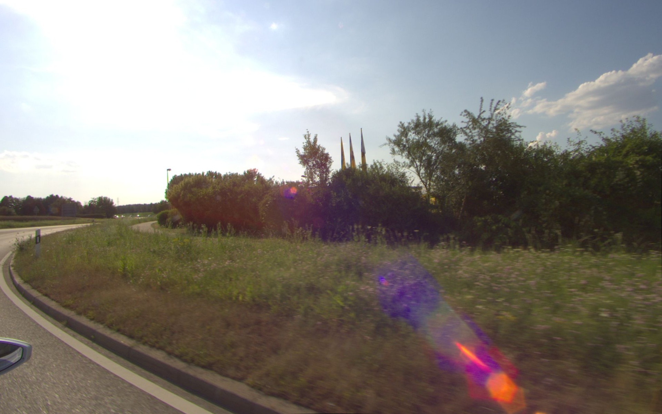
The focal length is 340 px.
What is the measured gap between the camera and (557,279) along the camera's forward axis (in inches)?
188

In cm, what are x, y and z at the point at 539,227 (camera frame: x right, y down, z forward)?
(661, 42, 1076)

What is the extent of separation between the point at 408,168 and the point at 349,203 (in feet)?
12.6

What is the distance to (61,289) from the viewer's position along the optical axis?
20.5ft

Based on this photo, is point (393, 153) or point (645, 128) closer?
point (645, 128)

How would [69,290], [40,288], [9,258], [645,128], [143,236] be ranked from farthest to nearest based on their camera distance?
[143,236] → [9,258] → [645,128] → [40,288] → [69,290]

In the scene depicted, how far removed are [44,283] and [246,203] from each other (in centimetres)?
1312

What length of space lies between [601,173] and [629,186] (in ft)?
2.64

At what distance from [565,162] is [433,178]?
505 cm

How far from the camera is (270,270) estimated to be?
258 inches

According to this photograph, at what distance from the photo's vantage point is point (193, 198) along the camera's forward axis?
73.0 ft

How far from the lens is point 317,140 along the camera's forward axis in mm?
17526

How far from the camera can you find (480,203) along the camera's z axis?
13.4m

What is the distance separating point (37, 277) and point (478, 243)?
12436 millimetres

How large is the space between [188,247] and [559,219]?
10.7m

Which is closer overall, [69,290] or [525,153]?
[69,290]

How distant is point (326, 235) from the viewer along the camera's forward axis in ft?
50.5

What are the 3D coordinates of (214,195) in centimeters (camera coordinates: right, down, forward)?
(-739, -109, 2145)

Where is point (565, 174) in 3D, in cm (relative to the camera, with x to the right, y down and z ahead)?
(796, -128, 1148)

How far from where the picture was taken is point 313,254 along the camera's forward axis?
7.25m

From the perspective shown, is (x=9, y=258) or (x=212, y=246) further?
(x=9, y=258)

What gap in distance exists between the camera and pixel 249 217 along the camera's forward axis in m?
20.6

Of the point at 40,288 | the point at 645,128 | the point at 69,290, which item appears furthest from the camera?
the point at 645,128
